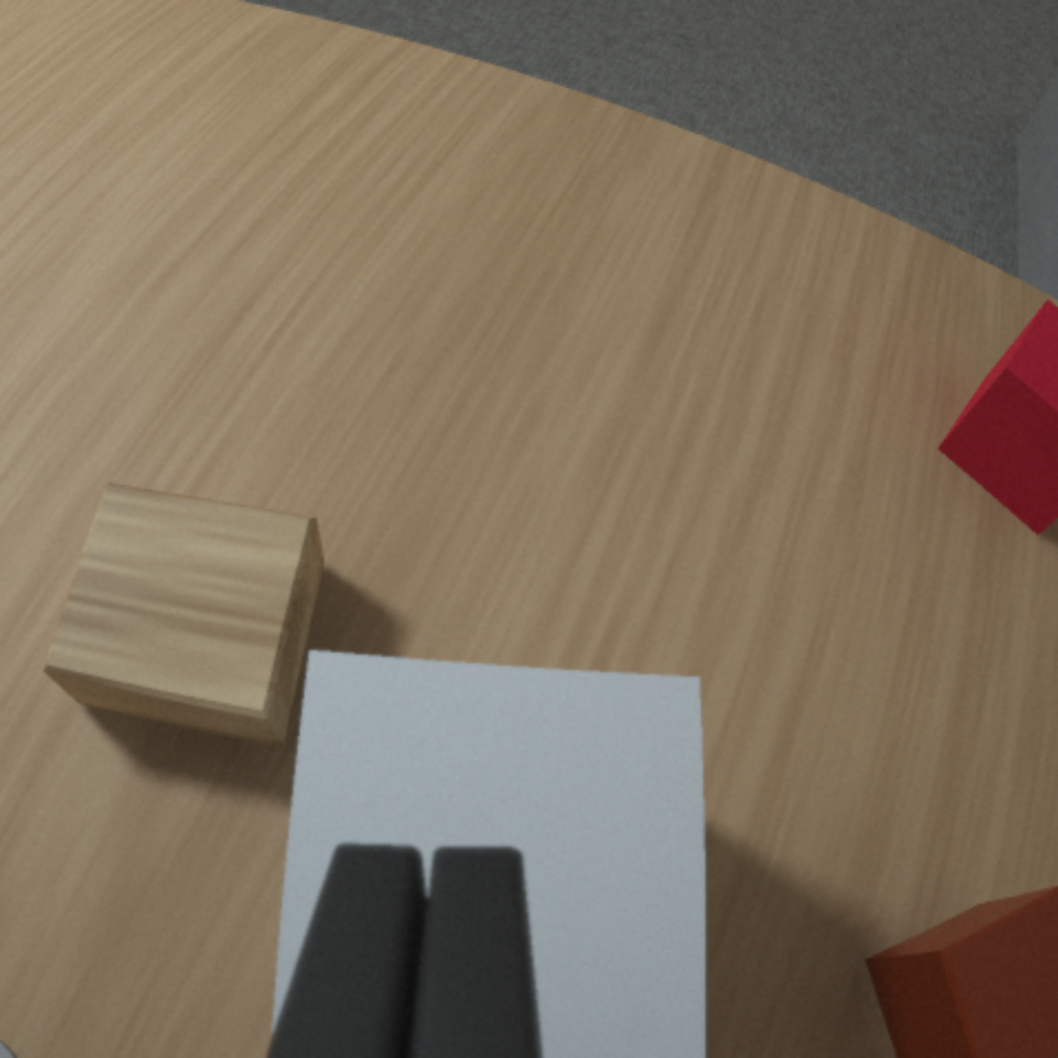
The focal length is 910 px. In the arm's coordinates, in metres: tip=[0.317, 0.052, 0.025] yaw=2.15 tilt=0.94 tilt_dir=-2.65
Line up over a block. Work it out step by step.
Block: pixel (190, 613)
Going straight down, the gripper lands at: (425, 908)
Error right in the picture ≈ -0.046 m
Error up in the picture ≈ 0.054 m
Picture right, in the arm's axes = (cos(yaw), sin(yaw)) = (cos(2.15), sin(2.15)) = (-0.547, 0.837)
Picture up, in the arm's axes = (-sin(yaw), cos(yaw)) = (-0.837, -0.547)
Move = error right × picture right + error up × picture up = -0.046 × (-0.547, 0.837) + 0.054 × (-0.837, -0.547) = (-0.020, -0.068) m
Goal = tip + move = (0.317, 0.052) + (-0.020, -0.068) = (0.297, -0.016) m
Length of the move = √((-0.020)² + (-0.068)²) = 0.071 m
Lined up to begin with (within 0.02 m)? 0.071 ≥ 0.02, so no
